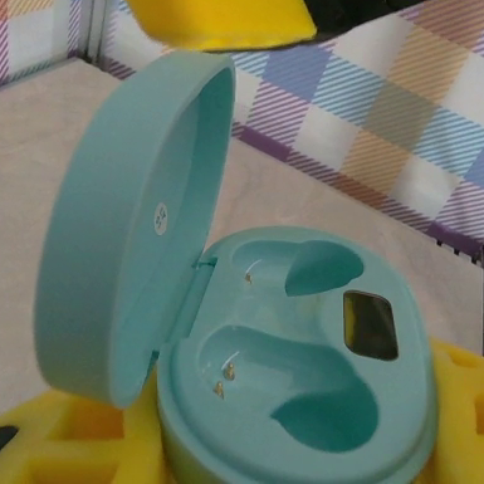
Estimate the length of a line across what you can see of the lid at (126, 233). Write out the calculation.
Real span ≈ 4.7 cm
Endpoints: (79, 394), (180, 52)
Apparent span = √((180 - 79)² + (394 - 52)²) = 357 px
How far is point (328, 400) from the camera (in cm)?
6.9
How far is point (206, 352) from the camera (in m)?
0.069
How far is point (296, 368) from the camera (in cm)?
7.1
